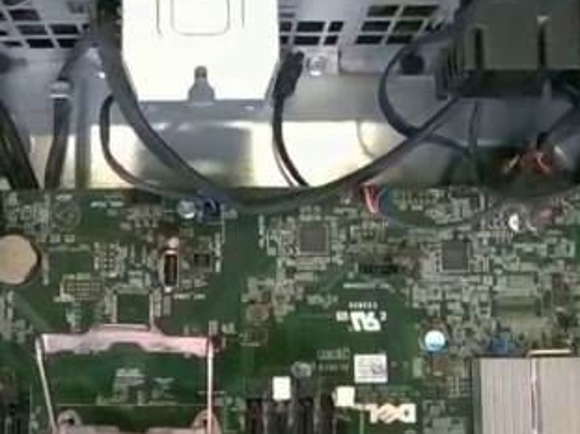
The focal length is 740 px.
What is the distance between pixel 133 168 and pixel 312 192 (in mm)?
79

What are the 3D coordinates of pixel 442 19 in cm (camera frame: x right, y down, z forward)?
(5.9, -7.7, 30.9)

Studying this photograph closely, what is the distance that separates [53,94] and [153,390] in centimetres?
13.5

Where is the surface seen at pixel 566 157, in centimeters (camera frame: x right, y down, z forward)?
(11.3, -2.4, 32.4)

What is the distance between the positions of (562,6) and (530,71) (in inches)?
0.87

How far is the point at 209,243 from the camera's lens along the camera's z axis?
30.4 cm

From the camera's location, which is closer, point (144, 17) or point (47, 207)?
point (144, 17)

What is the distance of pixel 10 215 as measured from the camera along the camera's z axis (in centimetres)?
29.7

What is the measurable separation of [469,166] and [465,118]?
0.020 m

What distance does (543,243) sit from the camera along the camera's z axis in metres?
0.317

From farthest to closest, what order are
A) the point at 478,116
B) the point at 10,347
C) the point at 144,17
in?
1. the point at 478,116
2. the point at 10,347
3. the point at 144,17

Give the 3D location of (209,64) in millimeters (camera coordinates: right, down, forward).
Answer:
(-25, -46, 231)

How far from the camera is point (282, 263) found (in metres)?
0.305

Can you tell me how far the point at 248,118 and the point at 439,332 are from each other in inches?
4.76

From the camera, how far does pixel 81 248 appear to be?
0.977ft

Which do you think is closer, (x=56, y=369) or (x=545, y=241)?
(x=56, y=369)

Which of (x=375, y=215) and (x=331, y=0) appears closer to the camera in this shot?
(x=331, y=0)

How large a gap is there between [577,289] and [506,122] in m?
0.076

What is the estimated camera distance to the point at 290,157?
32.5 centimetres

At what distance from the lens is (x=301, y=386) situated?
281 mm

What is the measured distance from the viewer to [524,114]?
1.081ft

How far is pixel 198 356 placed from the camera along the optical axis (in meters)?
0.294

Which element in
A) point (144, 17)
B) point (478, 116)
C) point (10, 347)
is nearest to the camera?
point (144, 17)
